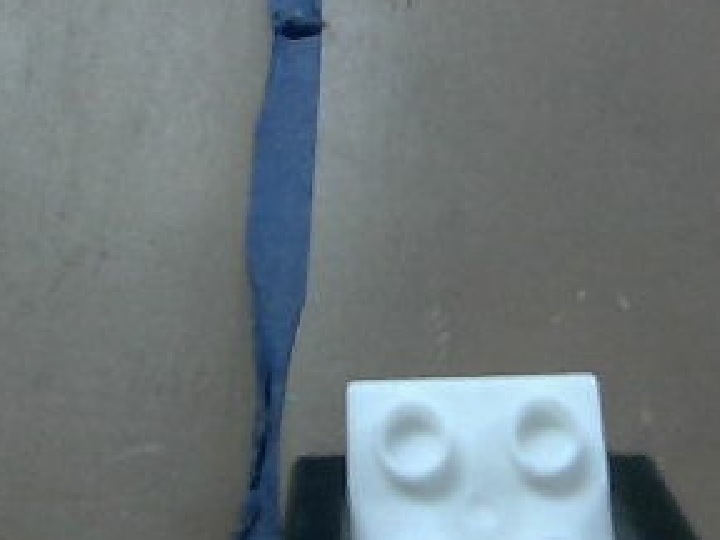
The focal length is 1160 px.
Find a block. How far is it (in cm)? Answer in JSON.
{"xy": [476, 476], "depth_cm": 14.4}
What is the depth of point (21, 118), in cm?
19.2
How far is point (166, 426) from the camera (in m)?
0.170
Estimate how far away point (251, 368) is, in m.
0.173
